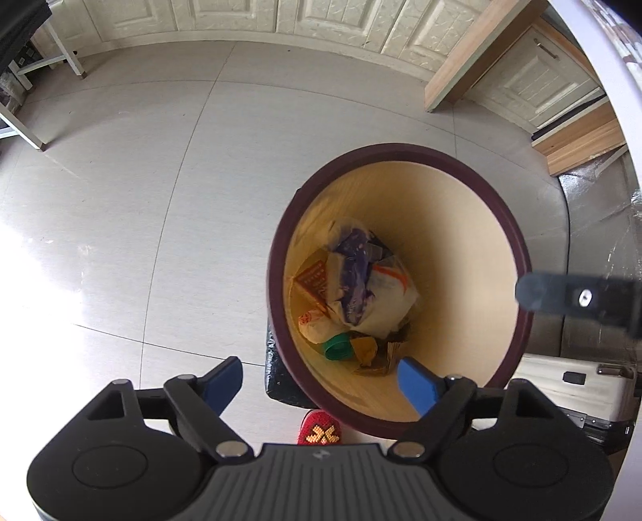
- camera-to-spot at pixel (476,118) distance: 84 cm
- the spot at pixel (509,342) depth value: 24 cm
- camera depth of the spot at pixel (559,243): 87 cm
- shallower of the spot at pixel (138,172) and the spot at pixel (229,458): the spot at pixel (229,458)
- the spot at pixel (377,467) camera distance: 5 cm
